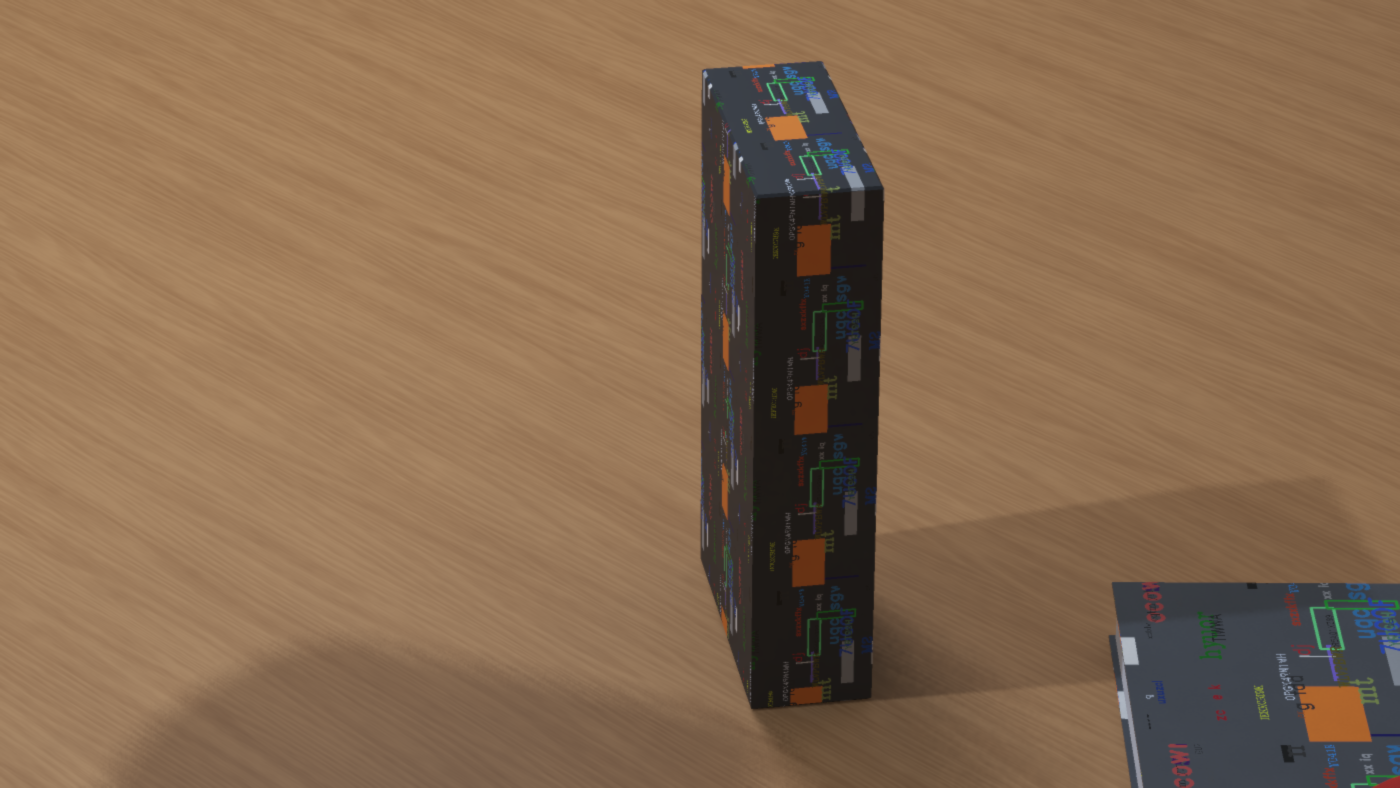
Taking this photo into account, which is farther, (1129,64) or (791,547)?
(1129,64)

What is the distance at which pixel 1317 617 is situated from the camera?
1.273m

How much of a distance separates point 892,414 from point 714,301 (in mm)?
173

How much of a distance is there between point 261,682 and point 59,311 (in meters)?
0.266

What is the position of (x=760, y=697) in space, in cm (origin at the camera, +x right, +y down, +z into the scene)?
(1.8, 9.2, 126.2)

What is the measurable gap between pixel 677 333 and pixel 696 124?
17.8 centimetres

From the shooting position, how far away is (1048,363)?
4.794 ft

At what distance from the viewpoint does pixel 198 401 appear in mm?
1436

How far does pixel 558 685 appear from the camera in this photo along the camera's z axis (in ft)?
4.186

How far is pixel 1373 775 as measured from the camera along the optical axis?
1.196 m

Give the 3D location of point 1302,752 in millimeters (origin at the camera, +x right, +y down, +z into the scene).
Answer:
(175, 104, 1207)

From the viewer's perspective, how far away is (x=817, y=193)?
46.60 inches

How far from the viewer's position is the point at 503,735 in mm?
1251

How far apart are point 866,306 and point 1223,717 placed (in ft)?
0.531

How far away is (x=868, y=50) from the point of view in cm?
170.1

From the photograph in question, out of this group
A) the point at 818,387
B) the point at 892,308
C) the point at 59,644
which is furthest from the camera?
the point at 892,308

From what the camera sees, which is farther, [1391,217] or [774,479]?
[1391,217]
